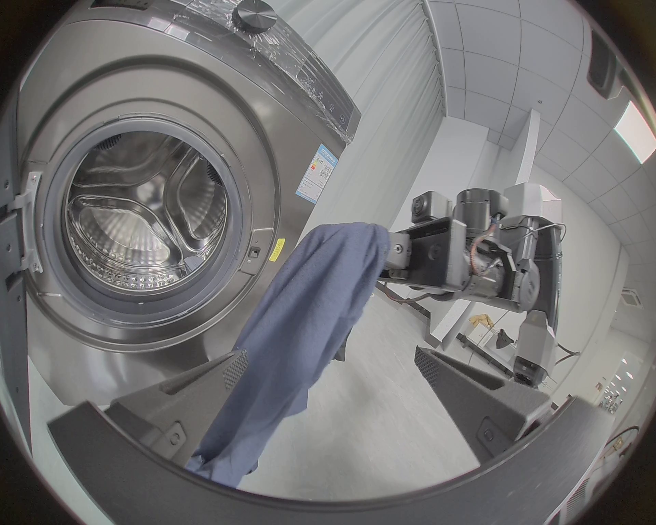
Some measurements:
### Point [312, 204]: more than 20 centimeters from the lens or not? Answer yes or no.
yes

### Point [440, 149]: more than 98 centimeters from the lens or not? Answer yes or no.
yes

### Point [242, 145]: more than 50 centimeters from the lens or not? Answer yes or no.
no

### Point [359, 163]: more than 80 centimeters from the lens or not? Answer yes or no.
yes

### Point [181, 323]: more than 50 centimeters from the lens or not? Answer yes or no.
no

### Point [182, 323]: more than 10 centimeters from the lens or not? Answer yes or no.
yes

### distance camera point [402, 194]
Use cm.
approx. 214.8 centimeters

